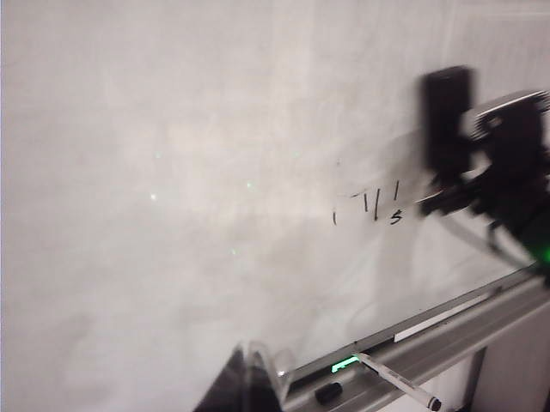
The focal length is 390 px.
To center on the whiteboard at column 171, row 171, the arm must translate left.
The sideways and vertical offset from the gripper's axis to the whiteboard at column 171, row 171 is 8.3 centimeters left and 4.9 centimeters down.
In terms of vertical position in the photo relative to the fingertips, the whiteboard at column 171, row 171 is further up.
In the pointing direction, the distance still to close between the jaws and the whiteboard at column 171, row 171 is 22.6 centimeters.
